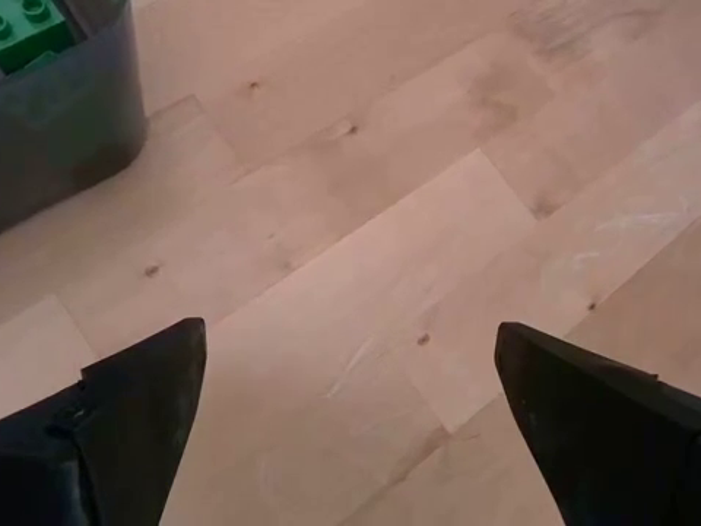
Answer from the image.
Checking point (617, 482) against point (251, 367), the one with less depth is point (617, 482).
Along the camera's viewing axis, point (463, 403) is 205mm out.
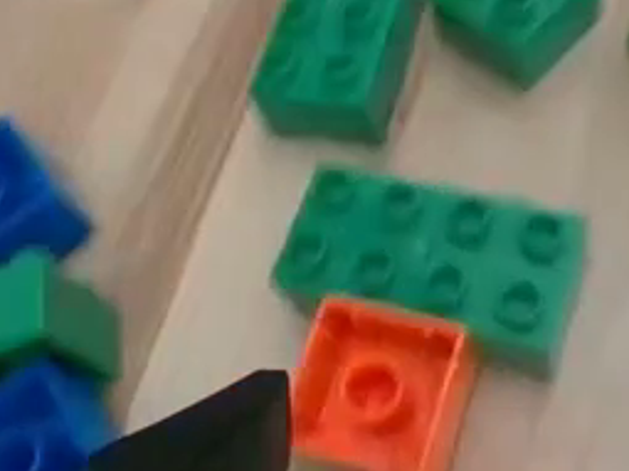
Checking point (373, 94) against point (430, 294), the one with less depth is point (430, 294).
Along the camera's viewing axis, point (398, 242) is 171mm out.
